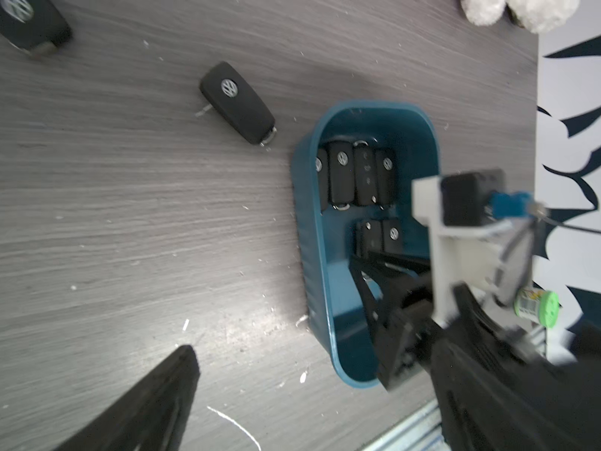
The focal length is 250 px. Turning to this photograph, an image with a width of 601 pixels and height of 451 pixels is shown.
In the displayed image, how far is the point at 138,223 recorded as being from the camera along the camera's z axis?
7.88 inches

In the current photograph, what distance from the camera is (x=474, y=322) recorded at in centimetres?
14.9

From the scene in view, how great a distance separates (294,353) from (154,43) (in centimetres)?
29.2

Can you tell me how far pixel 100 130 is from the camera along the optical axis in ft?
0.61

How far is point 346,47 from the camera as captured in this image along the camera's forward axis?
279 millimetres

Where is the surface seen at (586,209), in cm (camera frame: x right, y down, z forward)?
(63.1, -3.4, 52.5)

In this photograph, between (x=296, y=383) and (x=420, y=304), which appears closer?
(x=420, y=304)

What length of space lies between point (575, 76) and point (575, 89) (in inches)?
1.03

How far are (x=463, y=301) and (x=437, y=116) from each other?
0.978 ft

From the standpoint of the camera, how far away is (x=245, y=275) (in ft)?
0.79

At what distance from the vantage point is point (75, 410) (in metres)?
0.19

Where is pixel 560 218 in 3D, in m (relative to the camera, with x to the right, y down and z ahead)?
(0.611, -0.015, 0.562)

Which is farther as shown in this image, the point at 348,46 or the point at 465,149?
the point at 465,149

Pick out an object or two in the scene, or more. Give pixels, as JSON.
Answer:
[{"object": "box wall", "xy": [319, 241]}]

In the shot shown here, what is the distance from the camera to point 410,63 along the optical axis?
329mm

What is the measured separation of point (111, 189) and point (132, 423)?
6.75 inches

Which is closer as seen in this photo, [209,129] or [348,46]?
[209,129]

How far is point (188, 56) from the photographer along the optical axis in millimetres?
208
